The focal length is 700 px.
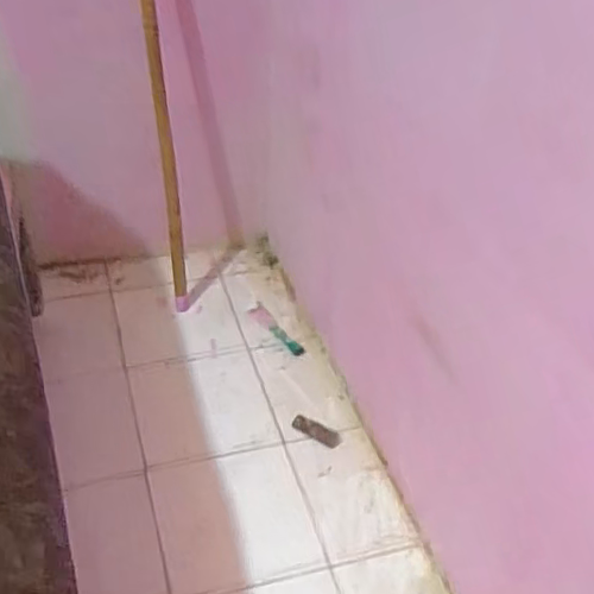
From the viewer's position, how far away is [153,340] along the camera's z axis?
6.021 feet

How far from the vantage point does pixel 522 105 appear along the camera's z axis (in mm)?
1342

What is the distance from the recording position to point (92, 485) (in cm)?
143.5

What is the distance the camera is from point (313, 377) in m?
1.70

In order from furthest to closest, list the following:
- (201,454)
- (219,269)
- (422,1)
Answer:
1. (219,269)
2. (201,454)
3. (422,1)

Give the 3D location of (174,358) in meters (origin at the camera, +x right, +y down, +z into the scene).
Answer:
(-0.307, 0.153, 1.745)

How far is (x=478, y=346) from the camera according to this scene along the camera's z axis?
153.5 centimetres

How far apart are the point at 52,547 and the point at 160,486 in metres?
0.70

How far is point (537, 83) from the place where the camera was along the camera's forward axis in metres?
1.30

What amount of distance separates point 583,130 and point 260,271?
0.88m

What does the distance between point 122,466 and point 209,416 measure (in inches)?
8.85

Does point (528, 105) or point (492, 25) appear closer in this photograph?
point (492, 25)

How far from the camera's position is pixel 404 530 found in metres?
1.38

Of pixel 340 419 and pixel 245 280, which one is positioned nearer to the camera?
pixel 340 419

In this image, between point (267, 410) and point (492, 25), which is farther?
point (267, 410)

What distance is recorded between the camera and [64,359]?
5.477 feet

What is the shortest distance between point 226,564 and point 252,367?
0.55 meters

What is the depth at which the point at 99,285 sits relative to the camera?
74.83 inches

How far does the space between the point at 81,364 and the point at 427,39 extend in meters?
1.07

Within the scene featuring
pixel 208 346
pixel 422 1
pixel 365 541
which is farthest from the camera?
pixel 208 346

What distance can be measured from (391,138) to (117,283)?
2.755ft

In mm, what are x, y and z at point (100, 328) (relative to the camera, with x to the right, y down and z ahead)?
(-515, 83, 1828)

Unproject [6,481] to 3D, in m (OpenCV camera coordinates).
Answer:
(-0.312, 0.198, 0.738)
